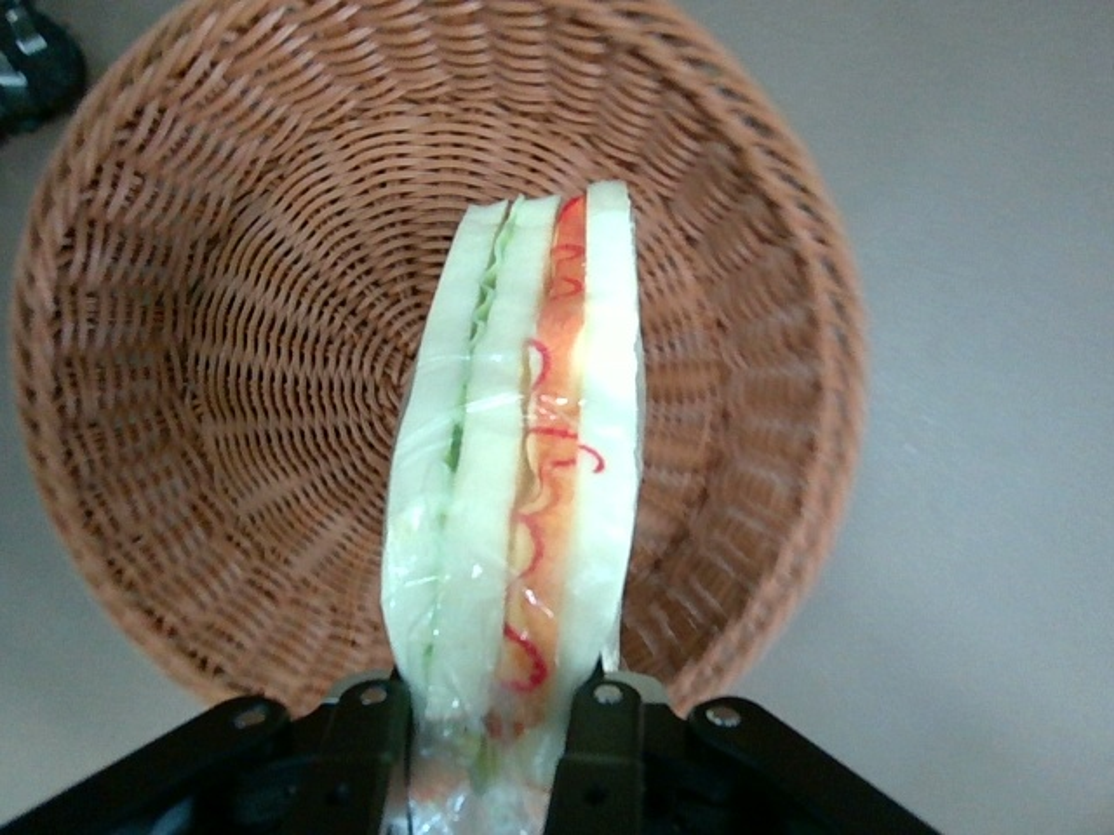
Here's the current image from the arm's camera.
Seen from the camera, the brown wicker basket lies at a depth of twenty-six centimetres.
